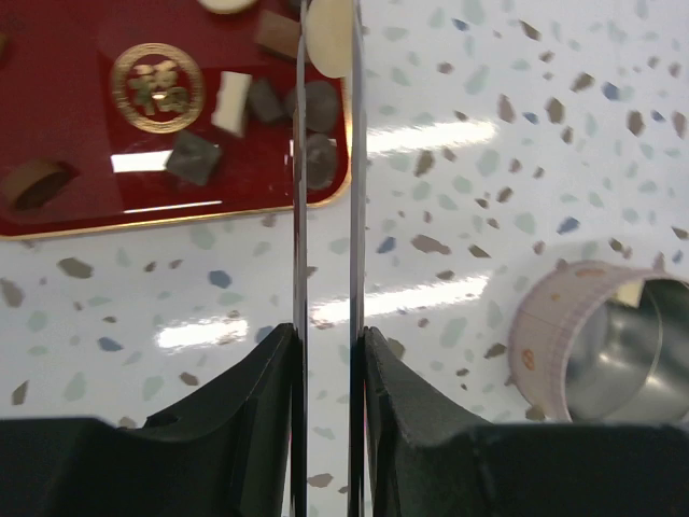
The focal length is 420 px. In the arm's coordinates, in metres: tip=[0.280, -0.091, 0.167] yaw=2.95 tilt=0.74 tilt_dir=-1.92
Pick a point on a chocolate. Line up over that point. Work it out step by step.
Chocolate: pixel (195, 156)
Going straight down, the gripper lands at: (306, 273)
Error right in the image: about -0.069 m
Error up in the image: about 0.076 m
Image right, in the arm's axes = (cos(yaw), sin(yaw)) = (cos(2.95), sin(2.95)) = (-0.982, 0.190)
Image up, in the arm's axes = (-sin(yaw), cos(yaw)) = (-0.190, -0.982)
Move = error right * image right + error up * image up = -0.069 * (-0.982, 0.190) + 0.076 * (-0.190, -0.982) = (0.053, -0.088) m
Goal = tip + move = (0.280, -0.091) + (0.053, -0.088) = (0.333, -0.179) m
Length of the move = sqrt(0.053^2 + (-0.088)^2) = 0.103 m
Lined up to begin with (within 0.02 m)? 0.103 >= 0.02, so no
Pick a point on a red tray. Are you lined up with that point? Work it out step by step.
Red tray: pixel (62, 85)
Going straight down, the gripper lands at: (306, 273)
Error right in the image: about -0.150 m
Error up in the image: about 0.121 m
Image right, in the arm's axes = (cos(yaw), sin(yaw)) = (cos(2.95), sin(2.95)) = (-0.982, 0.190)
Image up, in the arm's axes = (-sin(yaw), cos(yaw)) = (-0.190, -0.982)
Move = error right * image right + error up * image up = -0.150 * (-0.982, 0.190) + 0.121 * (-0.190, -0.982) = (0.124, -0.147) m
Goal = tip + move = (0.280, -0.091) + (0.124, -0.147) = (0.404, -0.238) m
Length of the move = sqrt(0.124^2 + (-0.147)^2) = 0.192 m
Lined up (within 0.02 m)? 0.192 >= 0.02, so no
